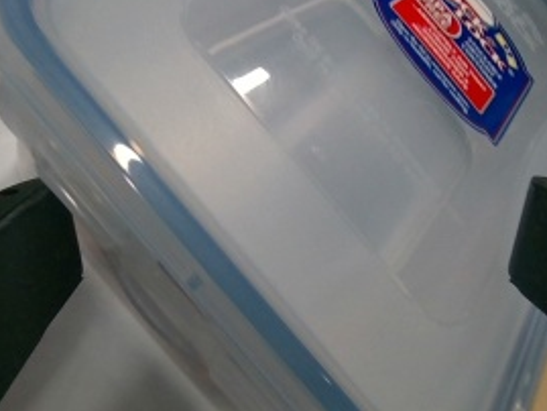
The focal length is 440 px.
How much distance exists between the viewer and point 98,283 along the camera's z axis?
0.390 ft

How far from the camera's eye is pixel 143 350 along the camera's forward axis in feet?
0.397

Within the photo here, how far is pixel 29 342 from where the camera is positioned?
0.243ft

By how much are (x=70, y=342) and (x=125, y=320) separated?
1.5cm

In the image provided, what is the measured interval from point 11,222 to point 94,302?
54mm

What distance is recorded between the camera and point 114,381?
0.376ft

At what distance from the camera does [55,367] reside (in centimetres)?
10.9

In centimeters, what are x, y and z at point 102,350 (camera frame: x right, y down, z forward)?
(-4.5, 3.8, 11.6)

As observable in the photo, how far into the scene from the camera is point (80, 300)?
0.117m

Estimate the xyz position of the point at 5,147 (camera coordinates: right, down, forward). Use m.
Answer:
(-0.075, -0.016, 0.122)

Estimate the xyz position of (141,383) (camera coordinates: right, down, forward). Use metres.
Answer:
(-0.036, 0.048, 0.118)

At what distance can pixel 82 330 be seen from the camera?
0.378 feet

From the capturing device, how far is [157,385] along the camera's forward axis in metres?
0.119

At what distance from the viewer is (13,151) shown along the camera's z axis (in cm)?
12.2
